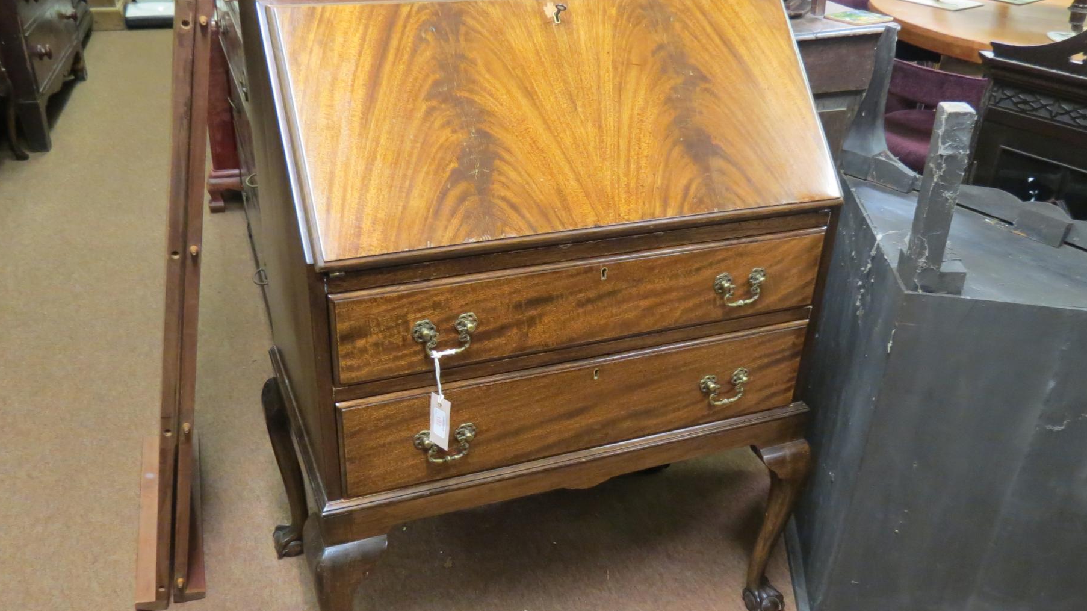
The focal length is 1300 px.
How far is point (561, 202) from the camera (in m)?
1.656
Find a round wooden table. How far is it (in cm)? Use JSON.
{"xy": [981, 19], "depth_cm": 364.7}
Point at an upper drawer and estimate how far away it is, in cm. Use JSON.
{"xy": [570, 303], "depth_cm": 170.3}
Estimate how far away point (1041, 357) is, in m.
1.828
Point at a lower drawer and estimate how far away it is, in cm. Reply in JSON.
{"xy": [569, 408], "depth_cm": 179.0}
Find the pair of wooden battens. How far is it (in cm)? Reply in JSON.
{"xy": [174, 435], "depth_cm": 198.6}
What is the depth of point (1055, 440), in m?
1.879
